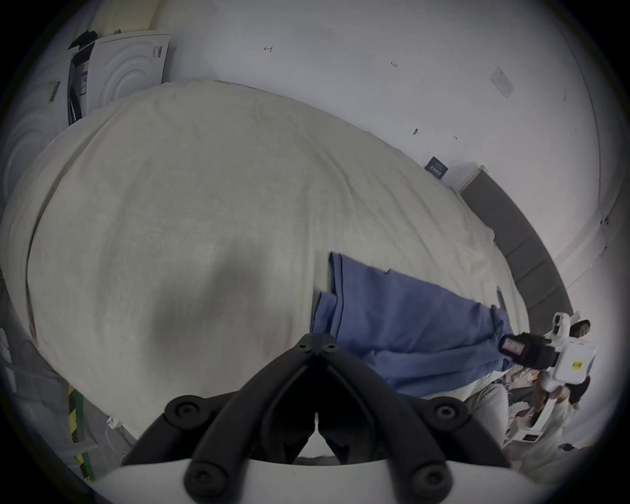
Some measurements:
Query: How far away does point (273,294) sit from the point where this was shot?
[A] 0.173 metres
[B] 0.069 metres
[C] 0.275 metres
[D] 0.109 metres
Result: A
Query: Find the distance between point (327,343) and point (272,243).
[A] 0.079 metres
[B] 0.138 metres
Result: B
Query: What's the camera depth reading for point (460,185)?
[A] 1.106 metres
[B] 1.580 metres
Result: A
Query: How far is point (460,185) from point (362,192)?
[A] 2.225 metres
[B] 1.334 metres
Result: B
Query: Depth of point (362,192) from the viewer?
[A] 0.354 metres
[B] 0.514 metres
[C] 0.244 metres
Result: A
Query: closest to cam between point (208,306) and point (327,343)?
[A] point (327,343)
[B] point (208,306)
Result: A
Query: How far does point (272,243) lie from the point of view of this shot?
[A] 0.096 metres
[B] 0.204 metres
[C] 0.045 metres
Result: B
Query: For this image, determine the depth of point (224,174).
[A] 0.232 metres
[B] 0.365 metres
Result: A
